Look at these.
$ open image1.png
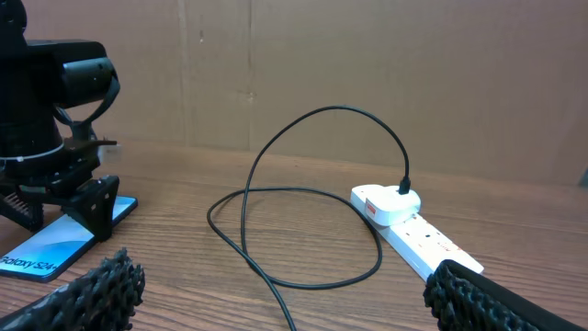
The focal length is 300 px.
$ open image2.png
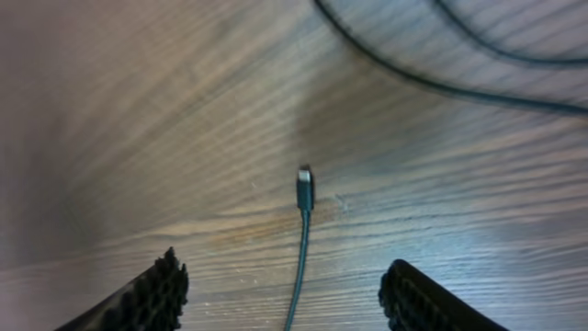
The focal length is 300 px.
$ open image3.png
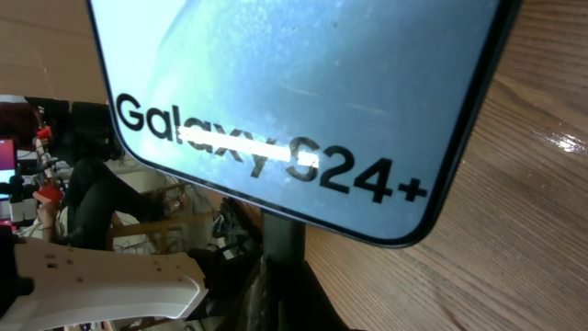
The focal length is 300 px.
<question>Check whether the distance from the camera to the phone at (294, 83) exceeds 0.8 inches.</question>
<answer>Yep</answer>
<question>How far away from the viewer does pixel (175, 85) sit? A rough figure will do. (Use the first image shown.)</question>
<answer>Estimated at 25 inches.</answer>
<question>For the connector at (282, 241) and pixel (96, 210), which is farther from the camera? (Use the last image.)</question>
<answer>Pixel (96, 210) is further.</answer>
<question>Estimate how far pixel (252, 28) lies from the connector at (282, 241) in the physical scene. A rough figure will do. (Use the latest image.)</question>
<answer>Straight line: 2 inches.</answer>
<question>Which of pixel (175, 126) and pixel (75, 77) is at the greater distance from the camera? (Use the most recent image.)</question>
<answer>Pixel (75, 77).</answer>
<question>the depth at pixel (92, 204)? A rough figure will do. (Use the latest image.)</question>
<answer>Maybe 62 inches.</answer>
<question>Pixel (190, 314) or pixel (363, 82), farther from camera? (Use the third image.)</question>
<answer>Pixel (190, 314) sits farther back.</answer>
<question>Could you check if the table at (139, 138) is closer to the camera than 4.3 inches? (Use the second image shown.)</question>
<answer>Nope</answer>
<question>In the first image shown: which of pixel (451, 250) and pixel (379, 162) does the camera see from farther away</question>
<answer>Looks like pixel (379, 162).</answer>
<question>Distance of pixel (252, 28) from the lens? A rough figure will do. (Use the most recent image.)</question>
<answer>Somewhere near 2 inches.</answer>
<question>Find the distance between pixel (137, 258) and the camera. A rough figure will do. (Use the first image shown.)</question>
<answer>Pixel (137, 258) sits about 14 inches away.</answer>
